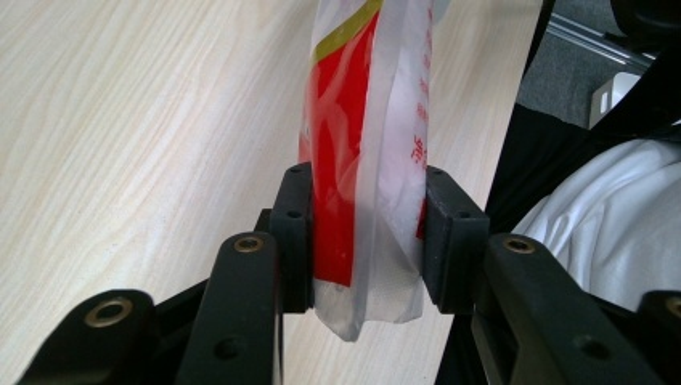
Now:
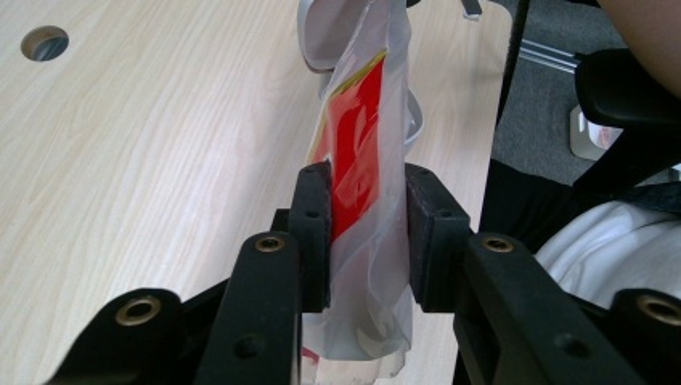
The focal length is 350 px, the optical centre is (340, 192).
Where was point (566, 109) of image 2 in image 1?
[588, 90]
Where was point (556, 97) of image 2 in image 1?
[579, 76]
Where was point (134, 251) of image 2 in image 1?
[104, 116]
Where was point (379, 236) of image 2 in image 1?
moved
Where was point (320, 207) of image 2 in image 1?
on the gripper
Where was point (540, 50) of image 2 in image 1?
[569, 26]
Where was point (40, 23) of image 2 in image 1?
out of view
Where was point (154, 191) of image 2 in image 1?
[135, 56]
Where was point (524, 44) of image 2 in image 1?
[553, 17]
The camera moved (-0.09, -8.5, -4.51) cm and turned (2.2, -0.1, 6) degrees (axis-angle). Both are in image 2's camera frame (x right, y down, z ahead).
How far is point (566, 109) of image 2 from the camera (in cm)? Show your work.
In image 1: (588, 90)
Lens distortion: small
Corrected for the turn = (588, 90) rotated by (-2.2, 0.1, -6) degrees = (575, 79)
Disparity in y = 79 - 109 = -30 px
Pixels from centre = 79 - 192 = -113 px
Depth = (focal length * move down - pixels from centre * move ahead) / disparity = (350 * (-8.5) - (-113) * (-4.51)) / (-30) = (-2975 - 509.63) / (-30) = -3484.63 / (-30) = 116.2 cm
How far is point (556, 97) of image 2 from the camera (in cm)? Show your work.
In image 1: (579, 76)
Lens distortion: small
Corrected for the turn = (579, 76) rotated by (-2.2, 0.1, -6) degrees = (564, 67)
Disparity in y = 67 - 97 = -30 px
Pixels from centre = 67 - 192 = -125 px
Depth = (focal length * move down - pixels from centre * move ahead) / disparity = (350 * (-8.5) - (-125) * (-4.51)) / (-30) = (-2975 - 563.75) / (-30) = -3538.75 / (-30) = 118.0 cm
